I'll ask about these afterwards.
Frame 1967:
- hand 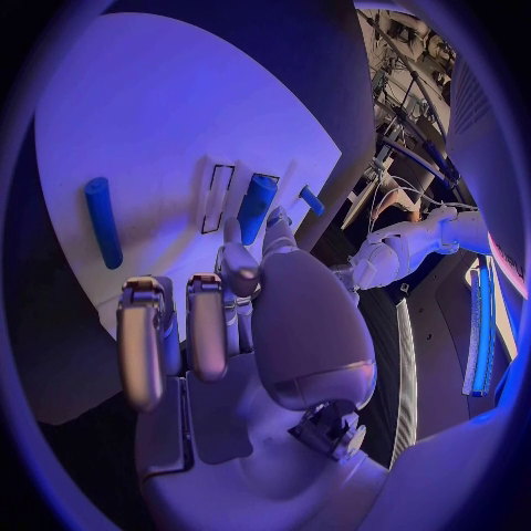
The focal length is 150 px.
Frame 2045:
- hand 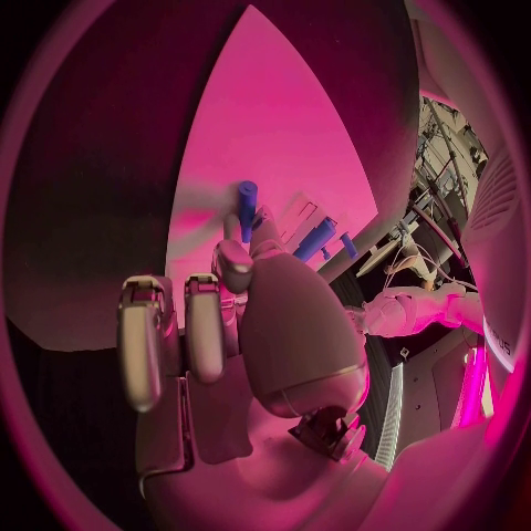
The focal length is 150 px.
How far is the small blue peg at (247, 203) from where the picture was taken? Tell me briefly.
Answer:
Roughly 109 mm.
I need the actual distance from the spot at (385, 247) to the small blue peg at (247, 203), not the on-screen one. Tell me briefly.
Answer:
Roughly 1834 mm in a straight line.
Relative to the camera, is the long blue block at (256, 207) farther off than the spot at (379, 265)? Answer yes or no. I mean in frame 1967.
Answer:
No.
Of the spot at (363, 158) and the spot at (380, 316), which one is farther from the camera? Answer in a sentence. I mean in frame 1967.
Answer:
It would be the spot at (380, 316).
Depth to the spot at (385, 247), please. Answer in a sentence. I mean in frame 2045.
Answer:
Its depth is about 1307 mm.
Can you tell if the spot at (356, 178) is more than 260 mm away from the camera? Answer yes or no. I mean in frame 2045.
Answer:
No.
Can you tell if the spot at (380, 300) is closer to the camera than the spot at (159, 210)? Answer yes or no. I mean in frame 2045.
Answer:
No.
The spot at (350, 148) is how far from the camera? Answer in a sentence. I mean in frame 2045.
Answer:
It's 122 mm away.
